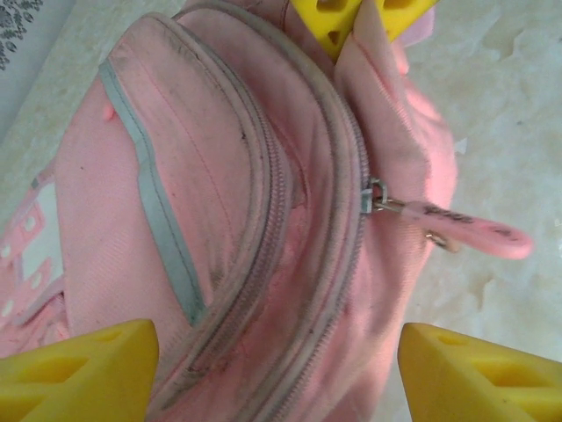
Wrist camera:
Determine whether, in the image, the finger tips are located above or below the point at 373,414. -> The finger tips appear above the point at 373,414 in the image.
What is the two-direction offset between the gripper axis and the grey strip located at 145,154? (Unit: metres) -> It's 0.066 metres left and 0.024 metres up in the gripper's frame.
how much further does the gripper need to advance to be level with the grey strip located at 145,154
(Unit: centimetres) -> 9.6 centimetres.
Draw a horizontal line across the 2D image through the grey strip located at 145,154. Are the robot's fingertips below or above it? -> The robot's fingertips appear below the grey strip located at 145,154 in the 2D image.
